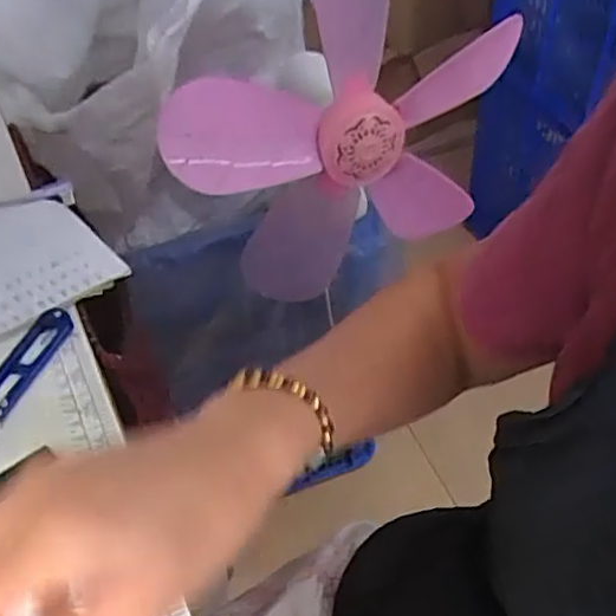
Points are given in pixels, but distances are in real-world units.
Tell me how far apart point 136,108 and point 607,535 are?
462 mm

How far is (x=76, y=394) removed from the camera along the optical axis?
41.8 centimetres

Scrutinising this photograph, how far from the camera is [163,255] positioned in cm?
75.2

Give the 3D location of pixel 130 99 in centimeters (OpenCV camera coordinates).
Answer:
(-13.0, -15.3, 55.2)

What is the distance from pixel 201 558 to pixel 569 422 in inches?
5.25

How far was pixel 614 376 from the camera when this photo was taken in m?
0.211

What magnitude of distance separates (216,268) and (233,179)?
27.8 cm

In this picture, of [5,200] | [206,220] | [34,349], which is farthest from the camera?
[206,220]

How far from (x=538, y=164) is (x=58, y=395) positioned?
1.196 meters

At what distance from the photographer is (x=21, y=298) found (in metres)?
0.461

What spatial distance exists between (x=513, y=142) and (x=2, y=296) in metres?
1.096

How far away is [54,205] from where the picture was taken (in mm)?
528

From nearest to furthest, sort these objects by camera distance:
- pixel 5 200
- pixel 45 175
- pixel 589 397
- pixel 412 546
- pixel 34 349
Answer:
1. pixel 589 397
2. pixel 34 349
3. pixel 412 546
4. pixel 5 200
5. pixel 45 175

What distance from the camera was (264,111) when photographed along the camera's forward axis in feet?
1.710

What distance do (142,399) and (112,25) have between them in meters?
0.387

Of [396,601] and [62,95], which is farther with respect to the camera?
[62,95]

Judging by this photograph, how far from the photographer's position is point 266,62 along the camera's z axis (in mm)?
726

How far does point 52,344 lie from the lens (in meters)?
0.439

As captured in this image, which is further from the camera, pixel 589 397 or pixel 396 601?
pixel 396 601

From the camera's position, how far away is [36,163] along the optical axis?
638mm

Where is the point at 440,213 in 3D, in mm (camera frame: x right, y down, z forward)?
(122, -86, 656)

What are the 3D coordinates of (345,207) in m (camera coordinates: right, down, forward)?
(0.031, -0.079, 0.575)

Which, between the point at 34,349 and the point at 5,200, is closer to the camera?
the point at 34,349
